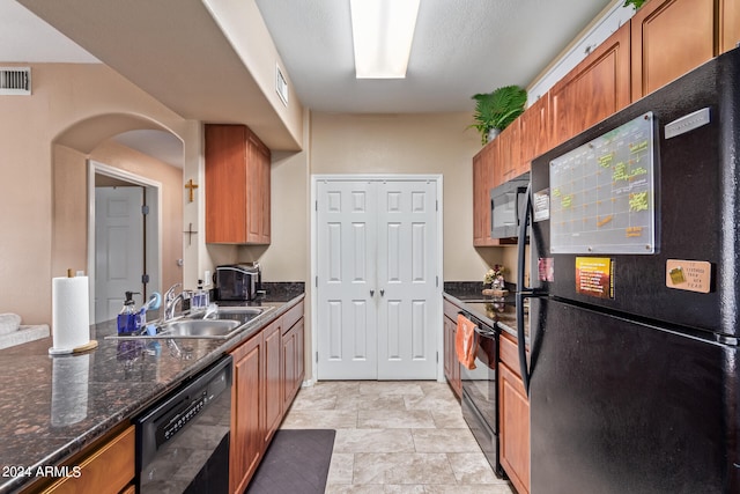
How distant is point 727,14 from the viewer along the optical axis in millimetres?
1009

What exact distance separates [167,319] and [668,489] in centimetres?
223

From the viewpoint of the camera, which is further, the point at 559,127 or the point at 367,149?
the point at 367,149

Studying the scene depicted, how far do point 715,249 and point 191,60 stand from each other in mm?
2100

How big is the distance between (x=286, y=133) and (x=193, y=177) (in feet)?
2.66

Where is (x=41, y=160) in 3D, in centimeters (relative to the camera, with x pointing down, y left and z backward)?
(-66, 250, -271)

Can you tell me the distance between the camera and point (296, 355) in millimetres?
3143

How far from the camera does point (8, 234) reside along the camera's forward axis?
268 centimetres

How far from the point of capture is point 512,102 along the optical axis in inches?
112

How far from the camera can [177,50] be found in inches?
65.8

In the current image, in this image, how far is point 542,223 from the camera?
127 centimetres

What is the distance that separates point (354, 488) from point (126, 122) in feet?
9.99

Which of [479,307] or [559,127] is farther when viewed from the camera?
[479,307]

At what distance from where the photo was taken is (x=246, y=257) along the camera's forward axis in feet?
11.6

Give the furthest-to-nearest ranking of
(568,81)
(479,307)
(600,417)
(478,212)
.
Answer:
1. (478,212)
2. (479,307)
3. (568,81)
4. (600,417)

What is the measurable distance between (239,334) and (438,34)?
2162mm

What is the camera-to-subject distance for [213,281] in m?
2.91

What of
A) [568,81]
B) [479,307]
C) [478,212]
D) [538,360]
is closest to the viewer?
[538,360]

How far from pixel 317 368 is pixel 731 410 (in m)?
3.31

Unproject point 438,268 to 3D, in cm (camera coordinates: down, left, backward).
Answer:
(22, -70, -362)

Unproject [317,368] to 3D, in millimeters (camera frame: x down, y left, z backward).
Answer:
(1220, 529, -3590)

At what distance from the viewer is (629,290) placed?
859 mm

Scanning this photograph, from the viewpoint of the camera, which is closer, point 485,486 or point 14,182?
point 485,486
